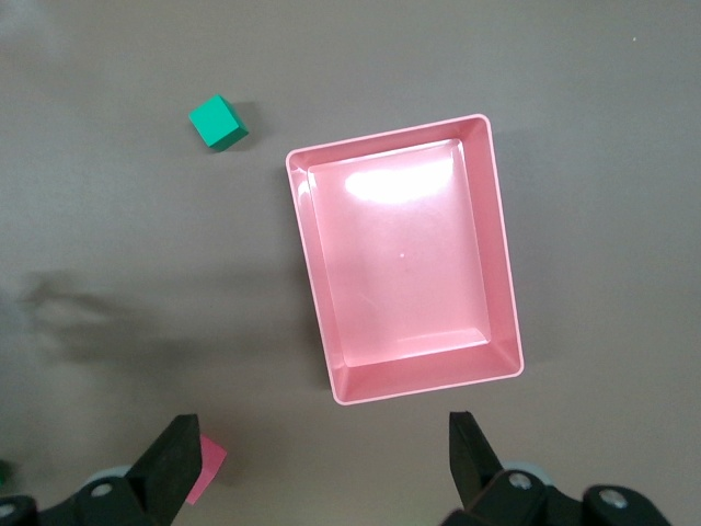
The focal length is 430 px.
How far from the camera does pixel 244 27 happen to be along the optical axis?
570 mm

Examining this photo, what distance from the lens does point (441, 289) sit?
0.61 m

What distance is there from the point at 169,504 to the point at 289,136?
530 millimetres

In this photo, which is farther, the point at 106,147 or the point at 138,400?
the point at 138,400

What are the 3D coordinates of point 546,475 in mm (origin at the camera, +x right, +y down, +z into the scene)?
(298, 326, 650)

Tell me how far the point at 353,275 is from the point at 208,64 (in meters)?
0.35

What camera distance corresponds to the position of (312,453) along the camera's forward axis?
0.66m

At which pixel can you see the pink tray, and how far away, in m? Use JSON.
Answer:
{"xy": [498, 252], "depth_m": 0.530}

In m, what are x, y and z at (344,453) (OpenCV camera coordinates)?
(-0.014, 0.293, 0.658)

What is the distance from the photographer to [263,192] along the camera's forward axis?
60.3 centimetres

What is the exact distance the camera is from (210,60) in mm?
578

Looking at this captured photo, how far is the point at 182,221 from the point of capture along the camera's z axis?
24.15 inches

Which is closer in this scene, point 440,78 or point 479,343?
point 440,78

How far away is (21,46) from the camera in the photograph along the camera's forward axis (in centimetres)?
58.5

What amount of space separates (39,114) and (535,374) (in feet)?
2.66

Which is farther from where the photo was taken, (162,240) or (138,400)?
(138,400)

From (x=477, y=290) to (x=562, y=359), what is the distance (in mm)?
166

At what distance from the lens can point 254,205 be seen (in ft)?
1.99
